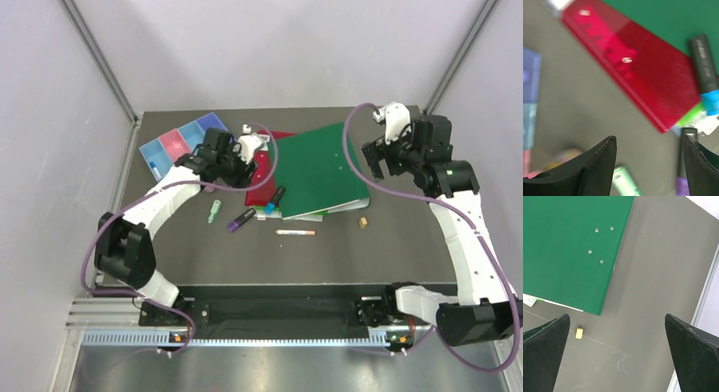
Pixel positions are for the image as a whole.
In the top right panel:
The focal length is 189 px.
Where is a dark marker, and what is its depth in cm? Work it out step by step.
Position in the image: (705, 72)
Edge pixels: (697, 36), (715, 114)
Size in pixels = √((715 - 697)² + (114 - 36)²) = 80 px
Physical size ≈ 10.4 cm
Depth = focal length · physical size / size in pixels = 189 · 10.4 / 80 = 24.6 cm
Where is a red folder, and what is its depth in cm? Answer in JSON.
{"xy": [635, 63], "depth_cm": 26.0}
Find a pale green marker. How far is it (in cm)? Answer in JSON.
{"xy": [630, 191], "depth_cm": 28.1}
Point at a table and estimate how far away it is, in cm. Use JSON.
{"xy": [648, 140], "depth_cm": 28.5}
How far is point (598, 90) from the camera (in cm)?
28.1
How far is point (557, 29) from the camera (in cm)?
27.5
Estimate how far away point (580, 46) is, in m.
0.276
